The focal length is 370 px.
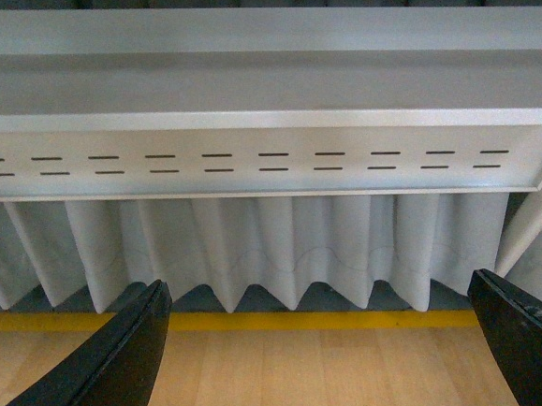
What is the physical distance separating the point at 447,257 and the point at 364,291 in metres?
0.170

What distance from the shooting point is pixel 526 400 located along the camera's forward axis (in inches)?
3.19

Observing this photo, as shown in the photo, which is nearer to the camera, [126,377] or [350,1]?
[126,377]

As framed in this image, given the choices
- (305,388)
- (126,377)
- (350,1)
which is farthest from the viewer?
(305,388)

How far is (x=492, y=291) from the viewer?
8.9 cm

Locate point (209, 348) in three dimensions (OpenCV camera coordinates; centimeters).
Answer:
(-12.4, 29.3, 75.3)

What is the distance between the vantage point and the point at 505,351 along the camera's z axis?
0.086 metres

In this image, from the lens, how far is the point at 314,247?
737 mm

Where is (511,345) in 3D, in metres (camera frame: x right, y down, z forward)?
(0.055, 0.032, 0.084)

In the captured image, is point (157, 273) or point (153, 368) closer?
point (153, 368)

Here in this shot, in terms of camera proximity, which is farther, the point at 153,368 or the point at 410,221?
the point at 410,221

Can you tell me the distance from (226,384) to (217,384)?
1.6 centimetres

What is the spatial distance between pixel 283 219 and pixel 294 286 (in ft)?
0.461

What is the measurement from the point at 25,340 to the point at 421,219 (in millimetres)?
841

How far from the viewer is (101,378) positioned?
0.071 m

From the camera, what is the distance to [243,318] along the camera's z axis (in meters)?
0.816

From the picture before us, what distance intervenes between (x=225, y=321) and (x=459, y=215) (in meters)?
0.521

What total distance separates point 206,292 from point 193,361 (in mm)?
155

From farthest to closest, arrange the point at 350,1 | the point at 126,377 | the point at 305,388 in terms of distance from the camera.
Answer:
the point at 305,388 > the point at 350,1 > the point at 126,377

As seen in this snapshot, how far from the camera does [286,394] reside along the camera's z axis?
0.665 metres

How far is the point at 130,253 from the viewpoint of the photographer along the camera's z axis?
76.2cm

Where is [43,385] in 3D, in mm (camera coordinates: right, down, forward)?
(-40, 33, 66)

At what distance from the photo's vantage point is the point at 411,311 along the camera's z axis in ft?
2.687
